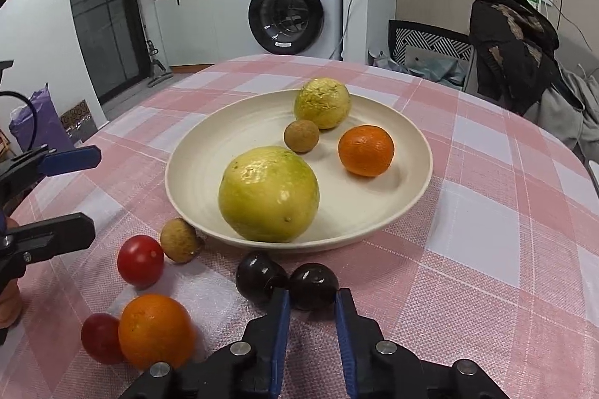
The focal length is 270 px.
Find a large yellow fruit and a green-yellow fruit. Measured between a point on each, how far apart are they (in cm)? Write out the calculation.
Large yellow fruit: at (269, 194), depth ≈ 12.5 cm
Green-yellow fruit: at (322, 102), depth ≈ 20.9 cm
Difference across the image ≈ 9.7 cm
Depth difference = 20.9 - 12.5 = 8.4 cm
Distance = sqrt(difference across the image^2 + depth difference^2) = sqrt(9.7^2 + 8.4^2) = 12.8 cm
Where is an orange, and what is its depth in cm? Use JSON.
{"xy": [153, 330], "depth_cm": 10.0}
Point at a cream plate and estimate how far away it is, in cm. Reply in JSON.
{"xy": [195, 175], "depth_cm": 19.9}
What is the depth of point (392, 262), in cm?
15.3
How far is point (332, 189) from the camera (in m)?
0.190
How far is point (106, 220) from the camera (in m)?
0.185
